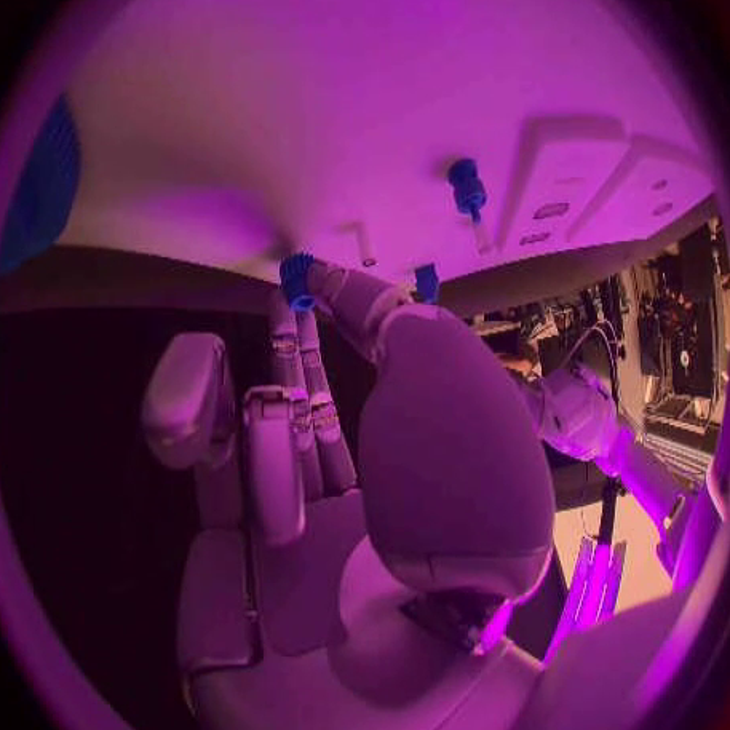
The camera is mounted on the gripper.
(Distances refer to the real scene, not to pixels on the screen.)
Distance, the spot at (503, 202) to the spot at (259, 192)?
0.129 m
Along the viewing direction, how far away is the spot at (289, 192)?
0.075 m
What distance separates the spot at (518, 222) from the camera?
0.106 m
